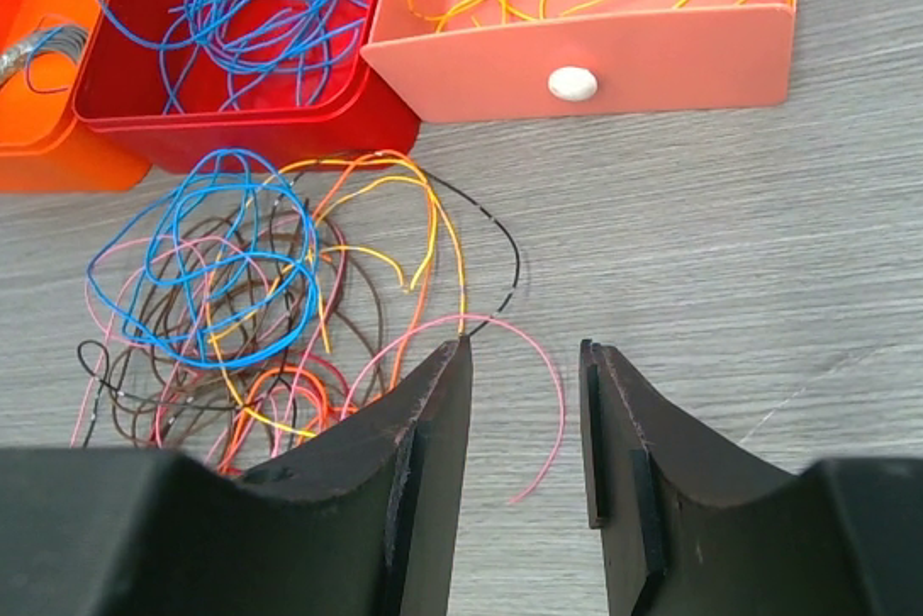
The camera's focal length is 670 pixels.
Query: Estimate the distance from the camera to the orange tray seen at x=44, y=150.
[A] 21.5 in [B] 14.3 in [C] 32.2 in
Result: B
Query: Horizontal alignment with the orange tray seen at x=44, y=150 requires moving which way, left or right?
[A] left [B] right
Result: A
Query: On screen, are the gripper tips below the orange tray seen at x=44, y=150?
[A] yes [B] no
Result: A
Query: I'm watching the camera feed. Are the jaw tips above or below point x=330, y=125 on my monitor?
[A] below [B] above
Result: A
